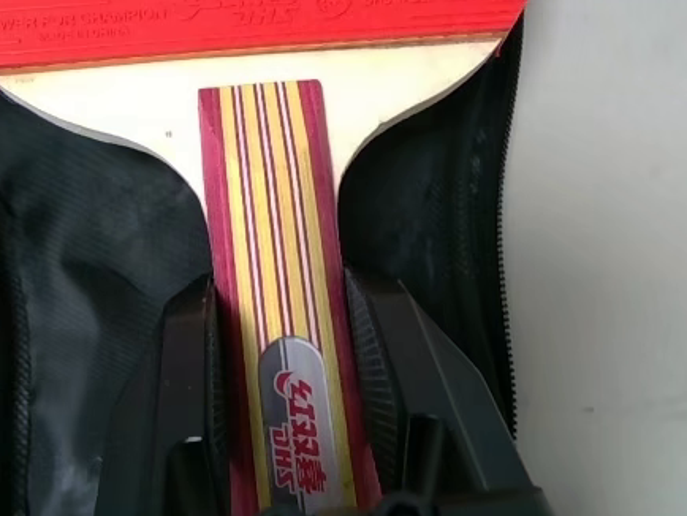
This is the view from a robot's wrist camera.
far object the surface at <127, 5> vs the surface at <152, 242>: the surface at <152, 242>
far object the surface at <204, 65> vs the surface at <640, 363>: the surface at <640, 363>
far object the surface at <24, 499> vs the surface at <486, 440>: the surface at <24, 499>
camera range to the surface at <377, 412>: 10.4 cm
